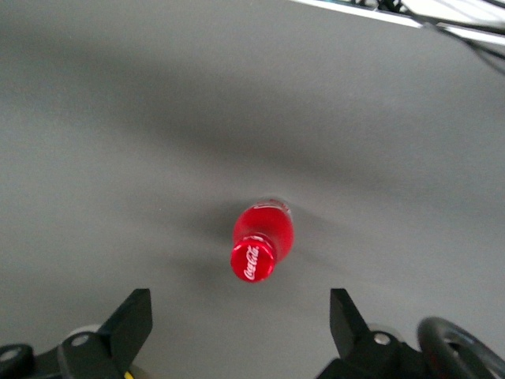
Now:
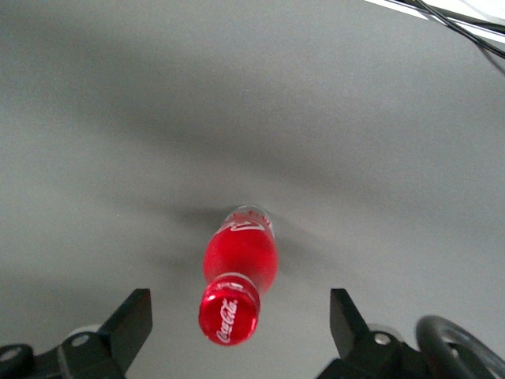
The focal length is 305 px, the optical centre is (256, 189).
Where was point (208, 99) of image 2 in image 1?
[232, 108]
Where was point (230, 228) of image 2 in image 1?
[253, 207]
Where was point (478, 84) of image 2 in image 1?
[472, 79]
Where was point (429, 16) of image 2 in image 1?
[422, 24]
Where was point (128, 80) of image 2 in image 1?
[165, 96]
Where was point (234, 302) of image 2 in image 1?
[256, 248]
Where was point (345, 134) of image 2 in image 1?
[352, 131]
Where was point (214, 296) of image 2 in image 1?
[241, 245]
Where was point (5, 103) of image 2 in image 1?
[70, 121]
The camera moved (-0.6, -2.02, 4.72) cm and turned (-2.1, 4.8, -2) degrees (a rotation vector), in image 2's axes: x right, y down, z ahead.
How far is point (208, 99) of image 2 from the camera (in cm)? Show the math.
In image 1: (232, 108)
Lens distortion: small
With the camera's turn undone = (232, 108) rotated by (2.1, -4.8, 2) degrees = (209, 94)
Parallax in y = 94 - 99 = -5 px, too small to triangulate
Estimated depth ~ 30.1 cm
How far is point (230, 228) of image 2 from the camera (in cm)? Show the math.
In image 1: (253, 207)
Lens distortion: small
With the camera's turn undone = (253, 207) rotated by (2.1, -4.8, 2) degrees = (227, 195)
Parallax in y = 195 - 228 = -33 px
Pixels from centre = 195 - 189 = 6 px
Depth = (focal length * move down - pixels from centre * move ahead) / parallax = (305 * (-2.02) - 6 * 4.72) / (-33) = (-616.1 - 28.32) / (-33) = -644.42 / (-33) = 19.5 cm
